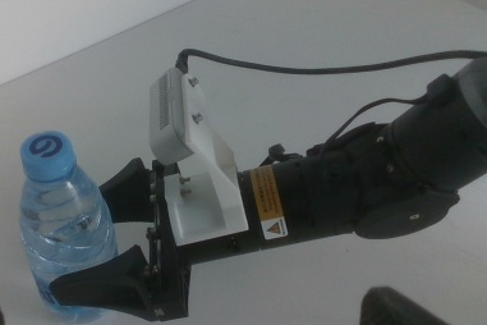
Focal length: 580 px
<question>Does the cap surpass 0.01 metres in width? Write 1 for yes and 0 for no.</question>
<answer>1</answer>
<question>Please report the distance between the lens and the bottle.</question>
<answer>Approximately 0.37 metres</answer>
